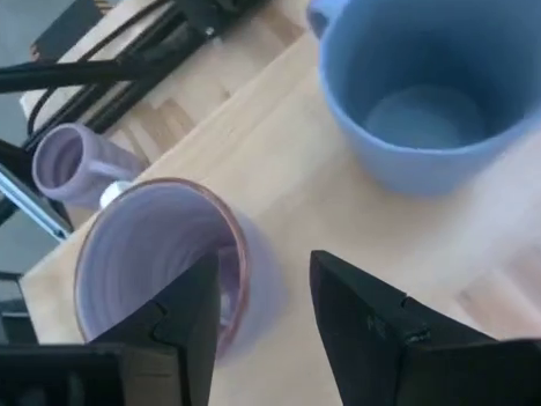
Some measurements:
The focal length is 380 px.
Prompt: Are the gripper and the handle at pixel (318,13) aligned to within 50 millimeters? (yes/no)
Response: No.

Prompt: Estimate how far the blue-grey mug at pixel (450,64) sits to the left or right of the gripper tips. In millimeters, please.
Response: Right by 107 millimeters.

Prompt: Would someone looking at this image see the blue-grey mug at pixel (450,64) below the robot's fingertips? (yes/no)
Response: No.

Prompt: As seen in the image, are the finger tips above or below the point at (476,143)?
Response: Below.

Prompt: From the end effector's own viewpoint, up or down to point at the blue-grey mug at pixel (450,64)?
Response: Up.

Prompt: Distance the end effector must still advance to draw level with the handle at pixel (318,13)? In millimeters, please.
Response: 80 millimeters.

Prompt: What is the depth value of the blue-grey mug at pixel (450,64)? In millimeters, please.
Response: 197 millimeters.

